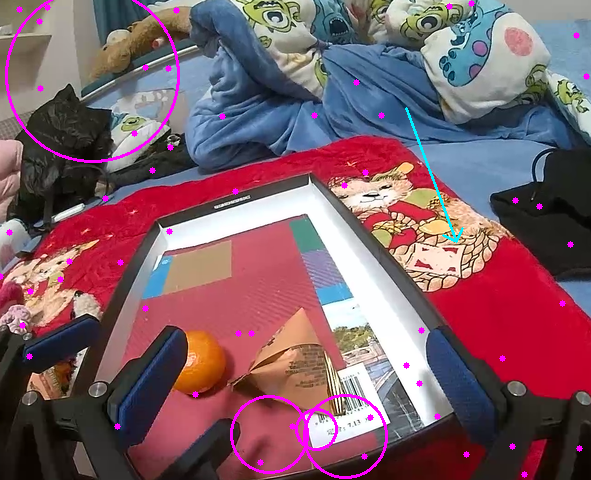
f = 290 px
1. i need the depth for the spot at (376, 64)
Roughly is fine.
Roughly 62 cm.
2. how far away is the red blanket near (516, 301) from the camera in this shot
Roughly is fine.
Roughly 14 cm.
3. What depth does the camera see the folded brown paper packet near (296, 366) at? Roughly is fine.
Roughly 11 cm.
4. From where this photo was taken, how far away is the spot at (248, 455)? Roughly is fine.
Roughly 11 cm.
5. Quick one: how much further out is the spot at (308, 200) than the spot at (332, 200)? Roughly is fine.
Roughly 6 cm.
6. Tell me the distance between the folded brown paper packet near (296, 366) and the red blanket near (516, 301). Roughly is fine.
Roughly 15 cm.
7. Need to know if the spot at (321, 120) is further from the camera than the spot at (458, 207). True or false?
True.
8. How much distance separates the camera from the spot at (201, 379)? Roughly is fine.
Roughly 14 cm.
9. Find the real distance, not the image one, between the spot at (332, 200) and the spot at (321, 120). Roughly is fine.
Roughly 47 cm.
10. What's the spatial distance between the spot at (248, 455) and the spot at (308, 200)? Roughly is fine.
Roughly 28 cm.
